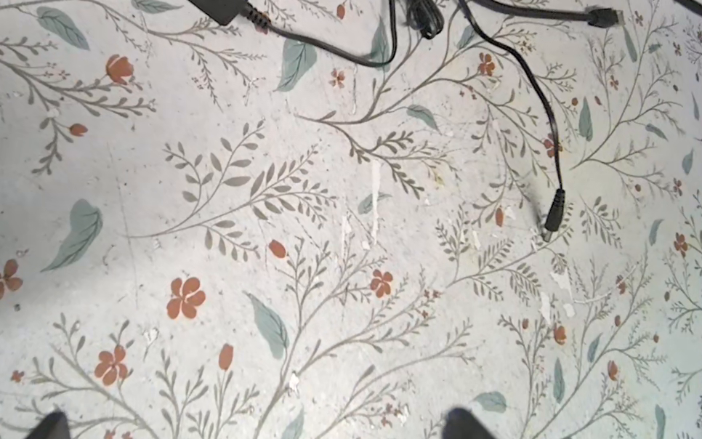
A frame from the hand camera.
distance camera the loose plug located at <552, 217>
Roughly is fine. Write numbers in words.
thirty-four centimetres
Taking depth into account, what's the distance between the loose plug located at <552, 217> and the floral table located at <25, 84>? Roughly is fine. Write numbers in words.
thirty-one centimetres
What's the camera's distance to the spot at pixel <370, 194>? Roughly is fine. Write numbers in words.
twenty-six centimetres
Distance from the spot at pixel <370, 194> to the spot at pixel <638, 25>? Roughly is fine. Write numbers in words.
thirty-five centimetres
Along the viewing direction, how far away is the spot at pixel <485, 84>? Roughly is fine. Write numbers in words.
thirty-three centimetres
